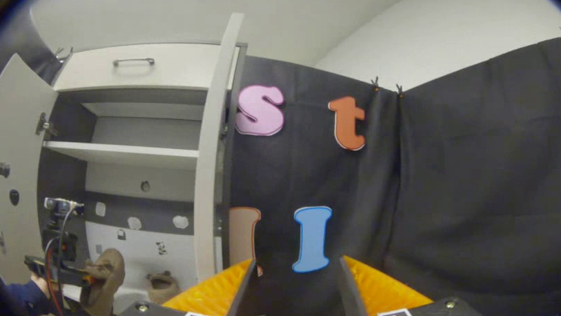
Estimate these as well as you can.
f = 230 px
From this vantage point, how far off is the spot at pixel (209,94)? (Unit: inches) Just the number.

7.6

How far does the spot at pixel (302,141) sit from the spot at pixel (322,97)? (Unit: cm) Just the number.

26.8

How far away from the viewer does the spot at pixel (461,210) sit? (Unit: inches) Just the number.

22.5

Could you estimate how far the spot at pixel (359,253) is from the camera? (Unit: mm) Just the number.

836

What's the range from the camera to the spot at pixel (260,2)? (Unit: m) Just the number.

1.538

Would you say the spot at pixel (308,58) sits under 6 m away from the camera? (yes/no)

yes

